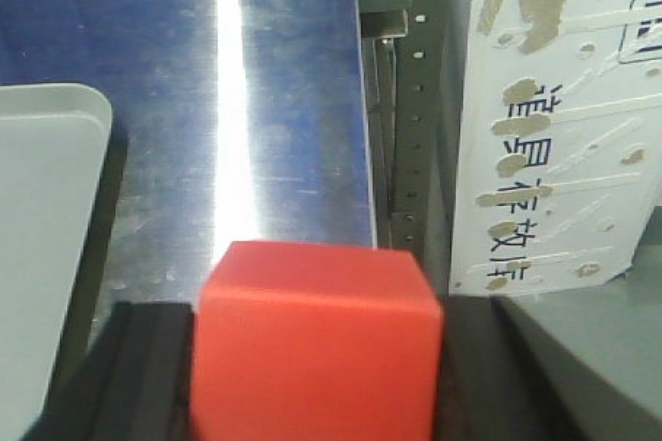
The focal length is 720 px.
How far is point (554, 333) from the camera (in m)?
1.171
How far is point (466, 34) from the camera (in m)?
0.816
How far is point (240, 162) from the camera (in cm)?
38.4
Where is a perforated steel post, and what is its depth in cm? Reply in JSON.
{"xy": [428, 47], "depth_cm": 75.7}
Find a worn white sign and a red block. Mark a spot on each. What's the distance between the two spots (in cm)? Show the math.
Worn white sign: at (586, 120), depth ≈ 91.7 cm
Red block: at (319, 389), depth ≈ 9.4 cm
Offset across the image ≈ 35.6 cm
Depth offset = 91.7 - 9.4 = 82.3 cm
Distance = √(offset across the image² + depth offset²) = √(35.6² + 82.3²) = 89.7 cm
